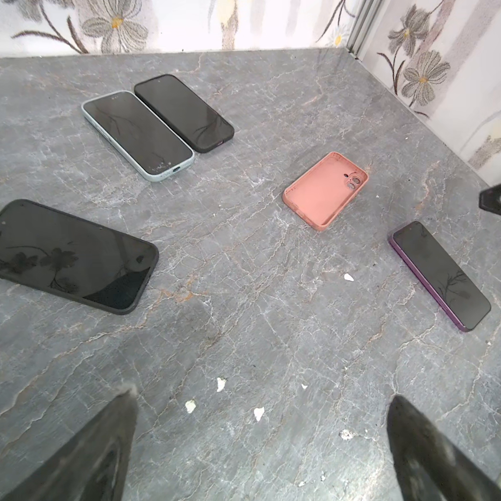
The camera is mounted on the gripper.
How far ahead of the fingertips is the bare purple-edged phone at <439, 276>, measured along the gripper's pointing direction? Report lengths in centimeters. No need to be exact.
26cm
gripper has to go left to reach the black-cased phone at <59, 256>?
Yes
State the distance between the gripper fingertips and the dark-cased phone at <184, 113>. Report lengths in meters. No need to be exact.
0.41m
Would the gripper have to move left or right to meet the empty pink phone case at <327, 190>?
Right
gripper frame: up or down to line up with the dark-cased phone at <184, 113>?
Up
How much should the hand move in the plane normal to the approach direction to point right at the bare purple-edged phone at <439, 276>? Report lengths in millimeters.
Right by 244mm / down by 114mm
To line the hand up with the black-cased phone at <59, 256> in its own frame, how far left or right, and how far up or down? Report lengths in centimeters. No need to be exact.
Left by 19cm / down by 4cm
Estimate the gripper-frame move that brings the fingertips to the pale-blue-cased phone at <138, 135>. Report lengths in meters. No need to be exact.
Left by 0.16m / up by 0.05m / forward by 0.33m
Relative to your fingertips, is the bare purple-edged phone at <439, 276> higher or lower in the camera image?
Higher
